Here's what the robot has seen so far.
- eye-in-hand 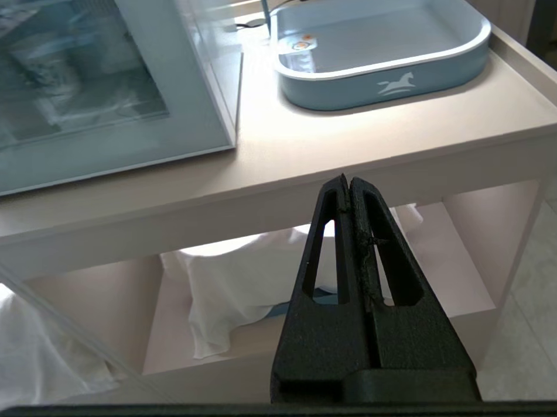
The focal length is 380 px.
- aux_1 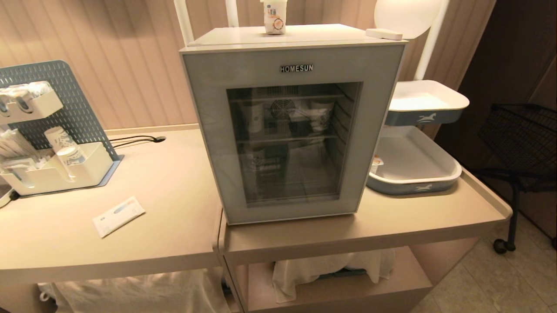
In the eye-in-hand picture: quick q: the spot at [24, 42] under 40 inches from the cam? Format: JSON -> {"value": true}
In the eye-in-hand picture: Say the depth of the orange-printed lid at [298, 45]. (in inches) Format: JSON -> {"value_in": 23.7}
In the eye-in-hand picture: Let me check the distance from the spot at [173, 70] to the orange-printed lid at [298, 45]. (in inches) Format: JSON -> {"value_in": 9.1}
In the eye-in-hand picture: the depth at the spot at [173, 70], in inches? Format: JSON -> {"value_in": 18.1}
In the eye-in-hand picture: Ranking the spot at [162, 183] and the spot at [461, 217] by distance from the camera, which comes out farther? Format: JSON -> {"value": "spot at [461, 217]"}
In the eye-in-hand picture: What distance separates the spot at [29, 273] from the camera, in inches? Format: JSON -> {"value_in": 24.0}
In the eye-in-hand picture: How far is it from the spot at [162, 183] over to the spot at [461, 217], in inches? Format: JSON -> {"value_in": 28.0}
